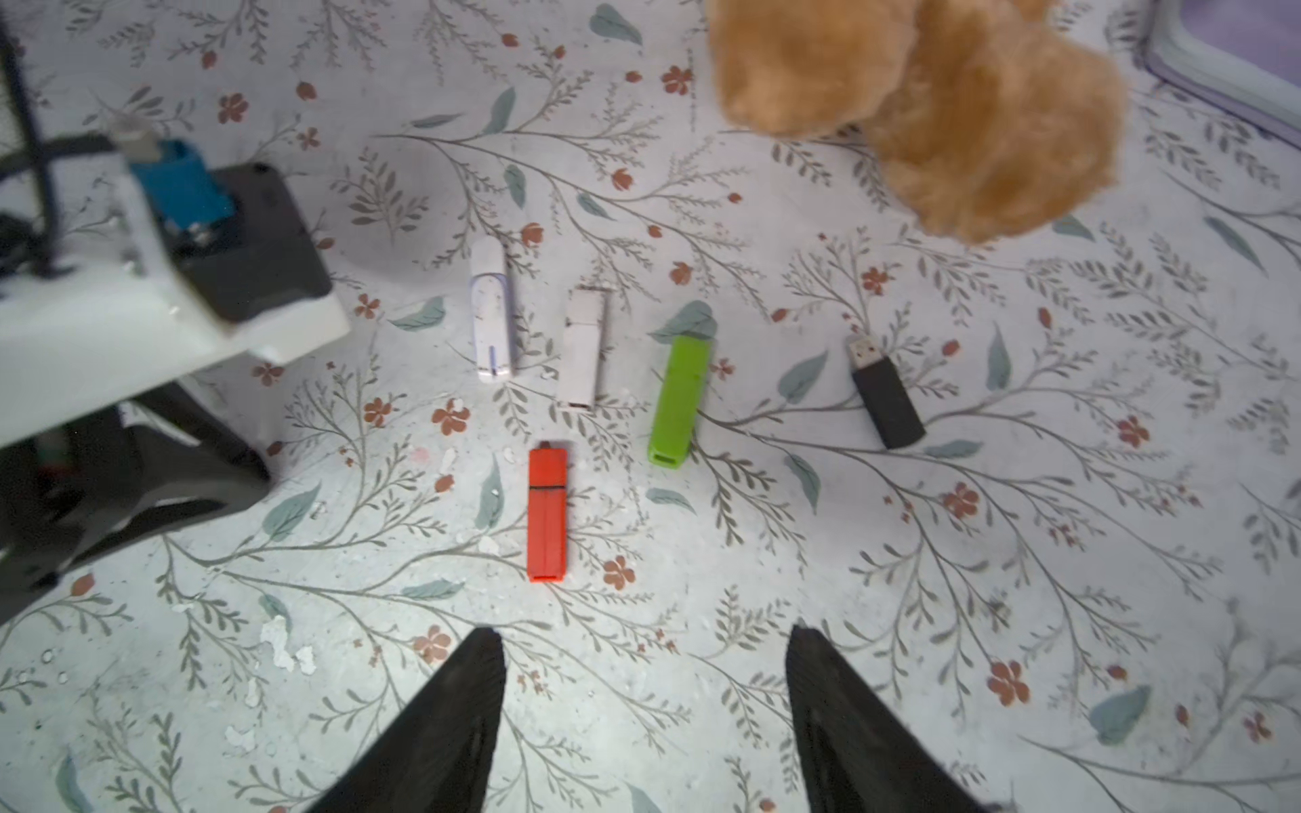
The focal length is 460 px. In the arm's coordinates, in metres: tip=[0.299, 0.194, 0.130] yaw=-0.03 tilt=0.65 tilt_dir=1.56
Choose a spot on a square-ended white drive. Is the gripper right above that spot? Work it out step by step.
Square-ended white drive: pixel (585, 347)
Where the gripper would land: (651, 566)
Offset right in the picture ≈ -0.031 m
Offset up in the picture ≈ 0.094 m
Picture right, in the arm's axes = (cos(yaw), sin(yaw)) = (cos(-0.03), sin(-0.03)) = (1.000, -0.030)
Picture up, in the arm's axes = (-sin(yaw), cos(yaw)) = (0.030, 1.000)
Move = offset right * picture right + offset up * picture up = -0.031 * (1.000, -0.030) + 0.094 * (0.030, 1.000) = (-0.028, 0.095) m
Target = tip + move = (0.299, 0.194) + (-0.028, 0.095) = (0.271, 0.289) m
Length of the move = sqrt((-0.028)^2 + 0.095^2) = 0.099 m
Lined up (within 0.02 m)? 0.099 >= 0.02, so no
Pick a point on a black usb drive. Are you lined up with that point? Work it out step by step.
Black usb drive: pixel (886, 393)
Where the gripper would land: (651, 566)
Offset right in the picture ≈ 0.110 m
Offset up in the picture ≈ 0.074 m
Picture right, in the arm's axes = (cos(yaw), sin(yaw)) = (cos(-0.03), sin(-0.03)) = (1.000, -0.030)
Picture up, in the arm's axes = (-sin(yaw), cos(yaw)) = (0.030, 1.000)
Move = offset right * picture right + offset up * picture up = 0.110 * (1.000, -0.030) + 0.074 * (0.030, 1.000) = (0.112, 0.071) m
Target = tip + move = (0.299, 0.194) + (0.112, 0.071) = (0.411, 0.265) m
Length of the move = sqrt(0.112^2 + 0.071^2) = 0.133 m
Lined up (within 0.02 m)? 0.133 >= 0.02, so no
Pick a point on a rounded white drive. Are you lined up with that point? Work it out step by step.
Rounded white drive: pixel (490, 310)
Where the gripper would land: (651, 566)
Offset right in the picture ≈ -0.076 m
Offset up in the picture ≈ 0.110 m
Picture right, in the arm's axes = (cos(yaw), sin(yaw)) = (cos(-0.03), sin(-0.03)) = (1.000, -0.030)
Picture up, in the arm's axes = (-sin(yaw), cos(yaw)) = (0.030, 1.000)
Move = offset right * picture right + offset up * picture up = -0.076 * (1.000, -0.030) + 0.110 * (0.030, 1.000) = (-0.073, 0.112) m
Target = tip + move = (0.299, 0.194) + (-0.073, 0.112) = (0.226, 0.306) m
Length of the move = sqrt((-0.073)^2 + 0.112^2) = 0.134 m
Lined up (within 0.02 m)? 0.134 >= 0.02, so no
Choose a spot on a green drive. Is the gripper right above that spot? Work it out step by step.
Green drive: pixel (679, 402)
Where the gripper would land: (651, 566)
Offset right in the picture ≈ 0.014 m
Offset up in the picture ≈ 0.070 m
Picture right, in the arm's axes = (cos(yaw), sin(yaw)) = (cos(-0.03), sin(-0.03)) = (1.000, -0.030)
Picture up, in the arm's axes = (-sin(yaw), cos(yaw)) = (0.030, 1.000)
Move = offset right * picture right + offset up * picture up = 0.014 * (1.000, -0.030) + 0.070 * (0.030, 1.000) = (0.016, 0.070) m
Target = tip + move = (0.299, 0.194) + (0.016, 0.070) = (0.315, 0.264) m
Length of the move = sqrt(0.016^2 + 0.070^2) = 0.072 m
Lined up (within 0.02 m)? 0.072 >= 0.02, so no
